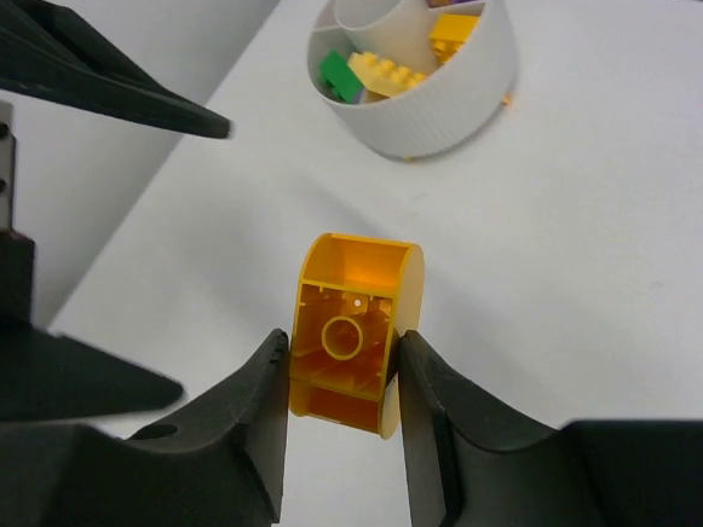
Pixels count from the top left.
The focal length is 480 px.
range to the orange lego at (358, 276) - 0.16 m.
est. distance the round white bowl at (443, 97) to the orange lego at (358, 276) - 0.21 m.
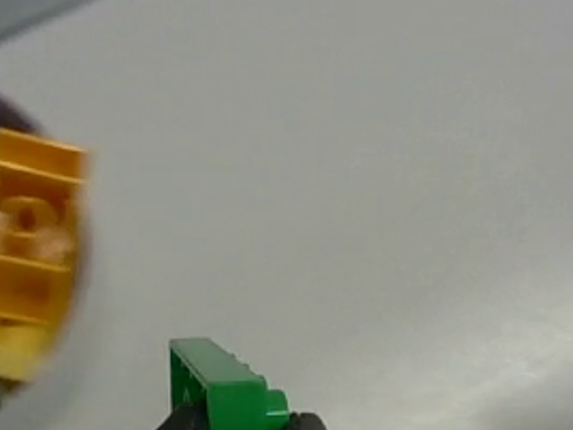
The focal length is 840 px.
range to pixel (435, 113) - 0.44 m.
est. distance pixel (275, 98) to pixel (471, 50) - 0.11 m.
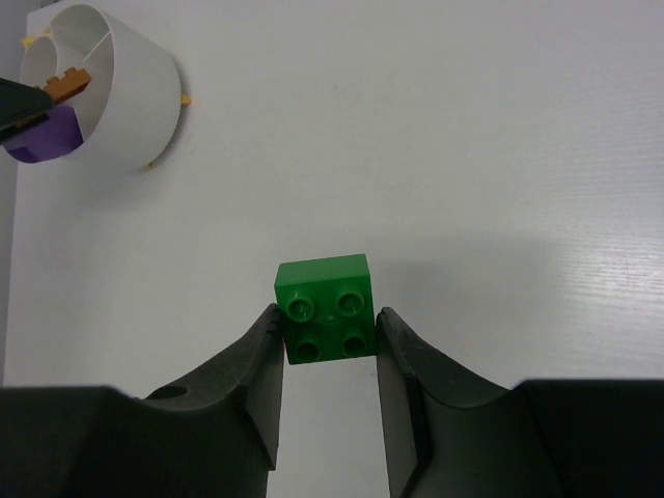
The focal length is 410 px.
range to the bowl at (130, 93) - 0.37 m.
est. distance pixel (286, 76) to the bowl at (130, 93) - 0.14 m.
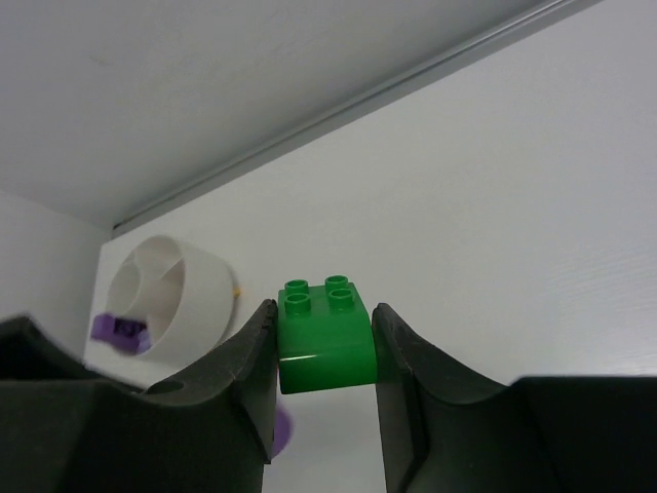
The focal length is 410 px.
range to the green brick at (323, 348) - 0.12 m.
est. distance the bowl at (195, 297) to the green brick at (323, 348) - 0.35 m.
